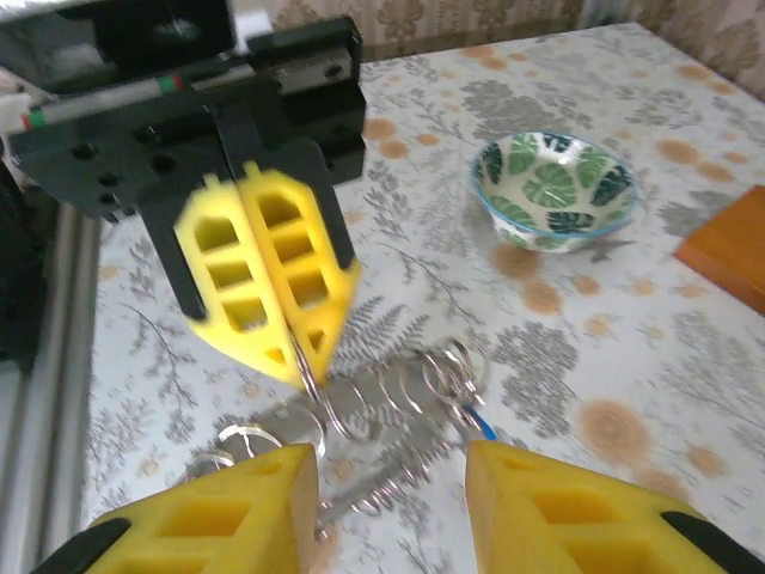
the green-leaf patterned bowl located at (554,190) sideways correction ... Right by 14.7 cm
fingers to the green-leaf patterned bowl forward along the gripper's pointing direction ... 33.0 cm
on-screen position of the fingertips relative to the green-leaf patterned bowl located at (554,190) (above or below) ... Below
